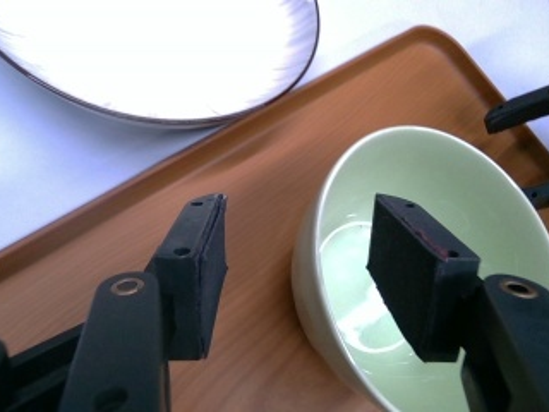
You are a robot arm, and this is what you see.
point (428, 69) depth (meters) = 0.34
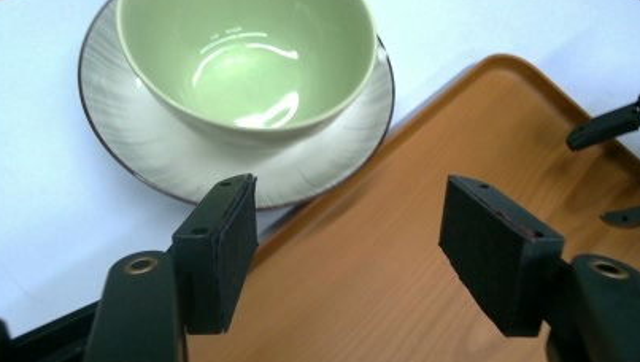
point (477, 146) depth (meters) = 0.30
